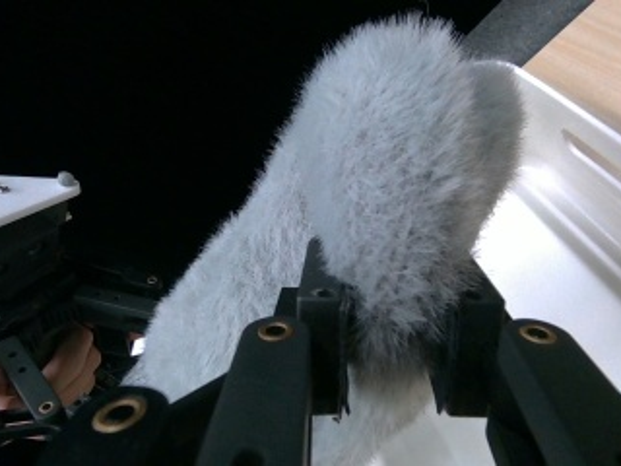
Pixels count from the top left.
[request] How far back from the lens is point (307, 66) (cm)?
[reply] 86.7
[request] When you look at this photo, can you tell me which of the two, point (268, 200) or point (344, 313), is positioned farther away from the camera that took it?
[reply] point (268, 200)
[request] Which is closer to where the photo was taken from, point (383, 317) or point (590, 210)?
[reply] point (383, 317)
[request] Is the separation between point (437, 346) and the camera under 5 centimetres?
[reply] No
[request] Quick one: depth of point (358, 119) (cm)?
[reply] 8.8
